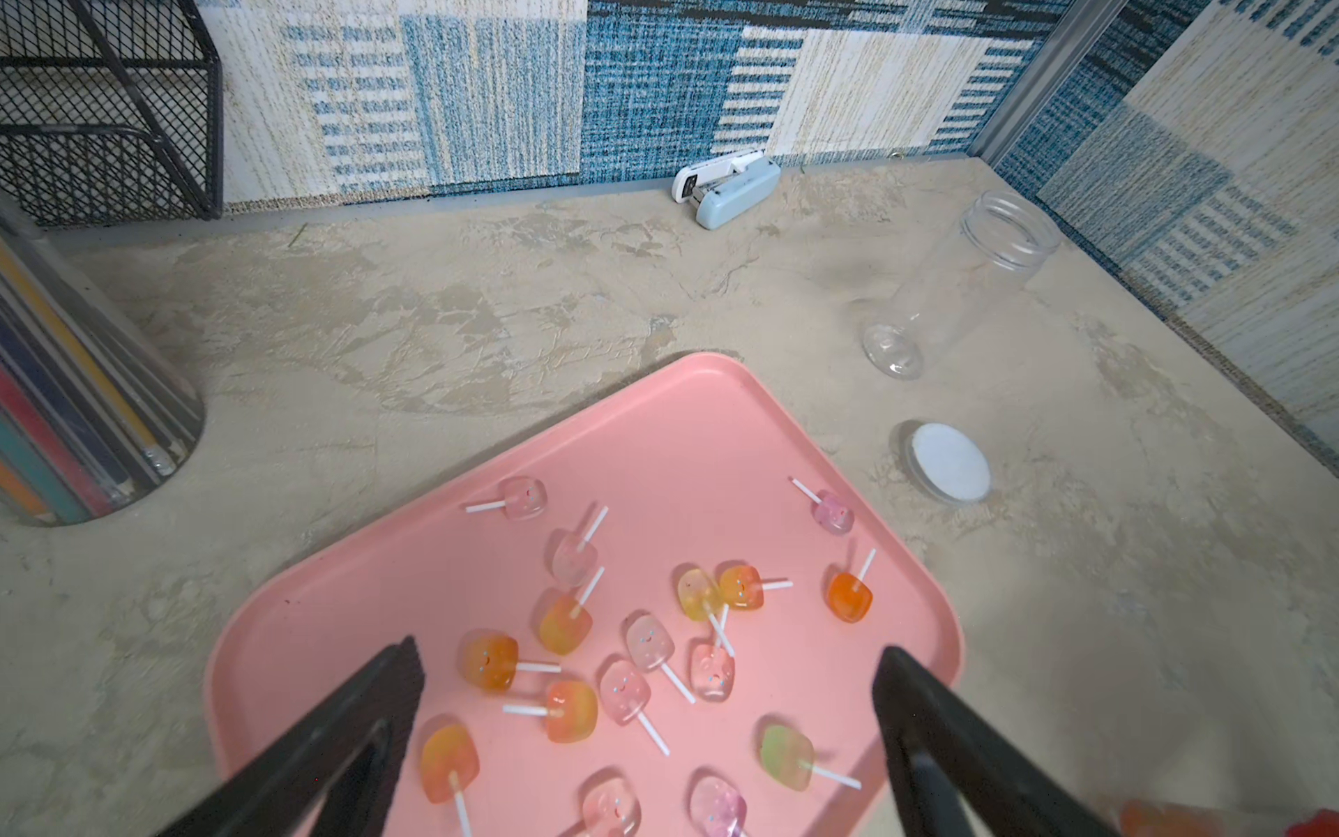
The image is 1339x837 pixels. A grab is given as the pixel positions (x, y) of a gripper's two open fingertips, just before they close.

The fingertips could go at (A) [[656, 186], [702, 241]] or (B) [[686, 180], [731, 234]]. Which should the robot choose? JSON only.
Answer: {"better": "B", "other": "slips"}

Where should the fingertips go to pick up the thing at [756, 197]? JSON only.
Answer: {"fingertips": [[669, 179], [734, 238]]}

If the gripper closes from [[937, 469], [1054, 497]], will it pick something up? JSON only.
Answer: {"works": false, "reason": "finger_hits_object"}

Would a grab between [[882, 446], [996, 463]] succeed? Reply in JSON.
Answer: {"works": true}

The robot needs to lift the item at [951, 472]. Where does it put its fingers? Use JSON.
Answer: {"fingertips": [[903, 419], [986, 515]]}

